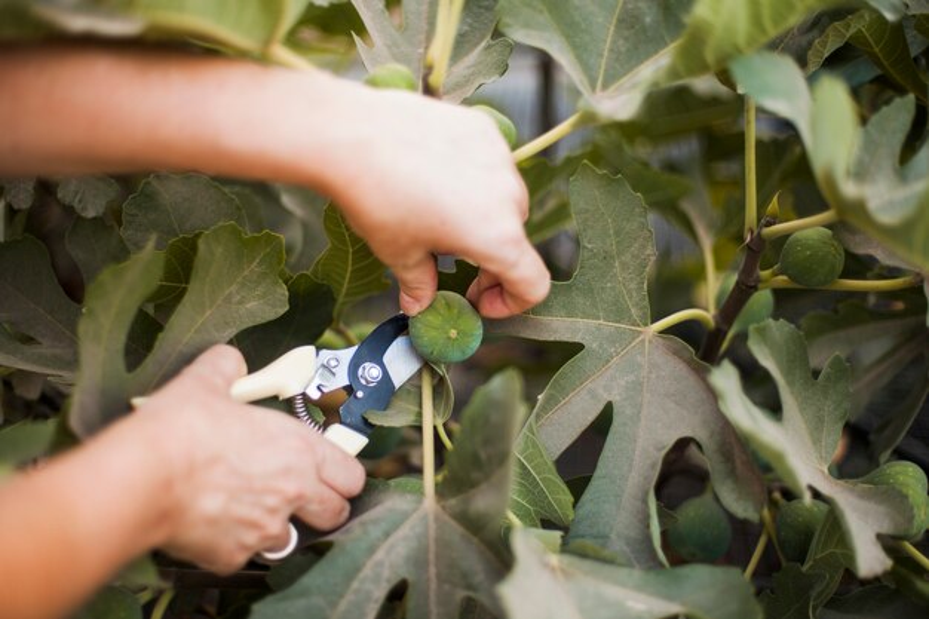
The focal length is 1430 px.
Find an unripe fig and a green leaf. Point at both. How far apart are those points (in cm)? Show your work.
Unripe fig: pixel (908, 487), depth ≈ 77.2 cm
Green leaf: pixel (625, 376), depth ≈ 80.9 cm
Difference in the image plane ≈ 16.0 cm
Depth difference = 80.9 − 77.2 = 3.7 cm
Distance = √(difference in the image plane² + depth difference²) = √(16.0² + 3.7²) = 16.4 cm
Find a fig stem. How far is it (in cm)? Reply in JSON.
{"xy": [849, 284], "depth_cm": 84.7}
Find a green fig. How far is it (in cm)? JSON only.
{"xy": [447, 330], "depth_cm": 73.6}
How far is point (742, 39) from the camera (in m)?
0.69
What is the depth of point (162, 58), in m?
0.63
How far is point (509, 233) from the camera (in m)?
0.68
